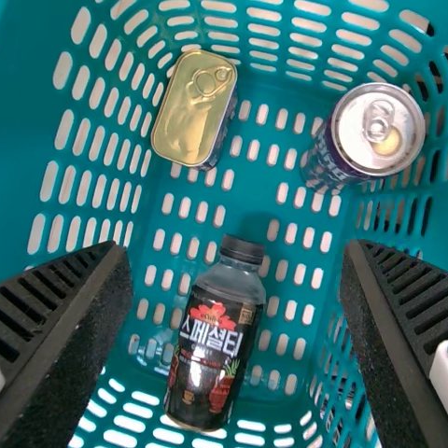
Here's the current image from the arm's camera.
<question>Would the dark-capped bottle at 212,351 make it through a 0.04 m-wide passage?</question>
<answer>No</answer>
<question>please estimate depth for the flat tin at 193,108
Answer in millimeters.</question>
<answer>320 mm</answer>
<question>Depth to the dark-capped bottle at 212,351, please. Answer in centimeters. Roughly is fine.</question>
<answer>30 cm</answer>
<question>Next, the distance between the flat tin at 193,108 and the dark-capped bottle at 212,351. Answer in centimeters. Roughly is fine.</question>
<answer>21 cm</answer>
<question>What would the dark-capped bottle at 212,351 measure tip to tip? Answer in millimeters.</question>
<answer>162 mm</answer>
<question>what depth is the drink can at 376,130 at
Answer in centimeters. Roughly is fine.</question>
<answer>21 cm</answer>
